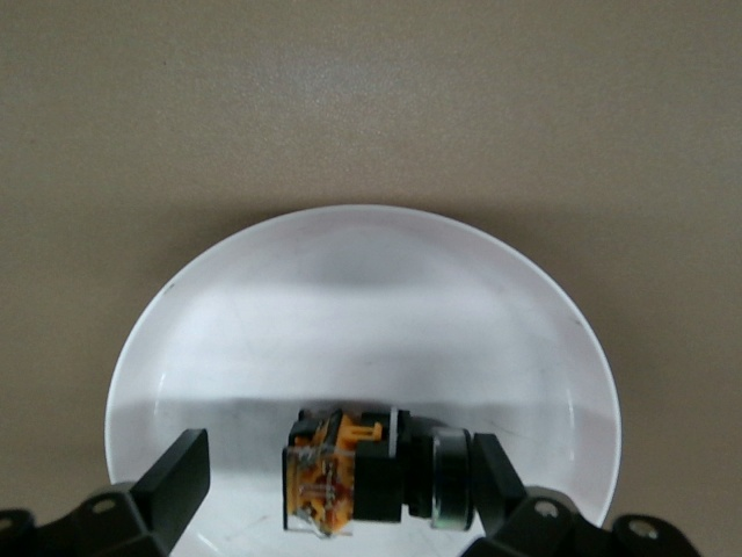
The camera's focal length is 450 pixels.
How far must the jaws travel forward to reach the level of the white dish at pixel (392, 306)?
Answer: 10 mm
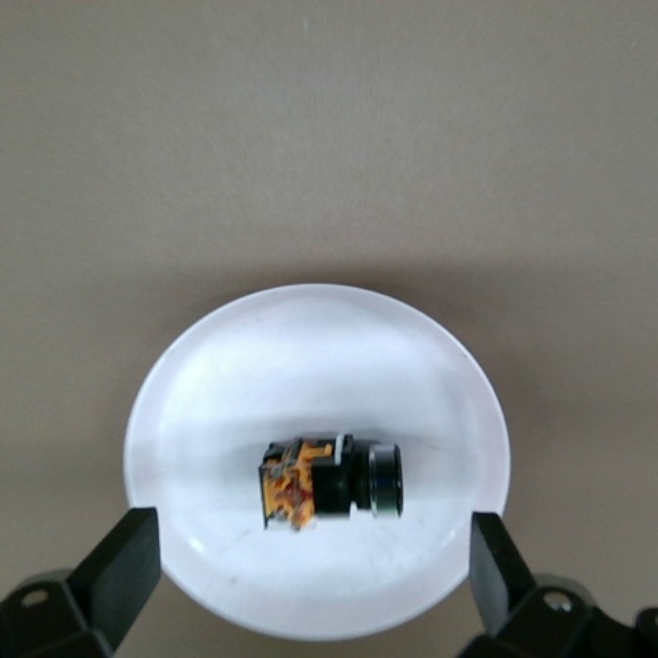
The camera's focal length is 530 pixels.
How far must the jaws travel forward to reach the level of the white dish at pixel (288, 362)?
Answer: 104 mm
